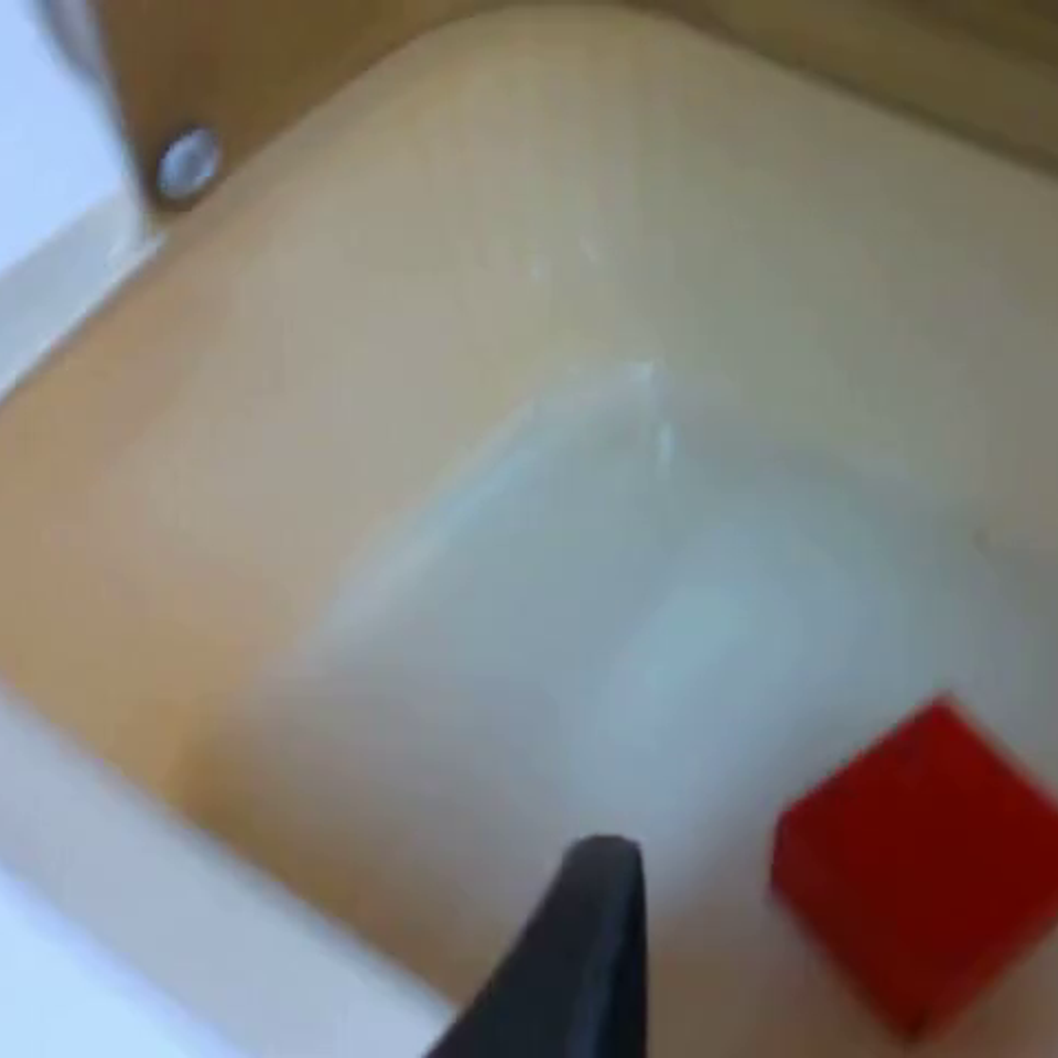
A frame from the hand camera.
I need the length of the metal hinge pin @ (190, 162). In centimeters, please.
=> around 1.7 cm
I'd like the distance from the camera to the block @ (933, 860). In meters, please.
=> around 0.277 m
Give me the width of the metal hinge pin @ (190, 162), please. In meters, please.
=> around 0.012 m
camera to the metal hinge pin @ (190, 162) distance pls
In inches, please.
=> around 10.6 in
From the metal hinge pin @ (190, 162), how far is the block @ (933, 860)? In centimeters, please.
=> around 20.5 cm
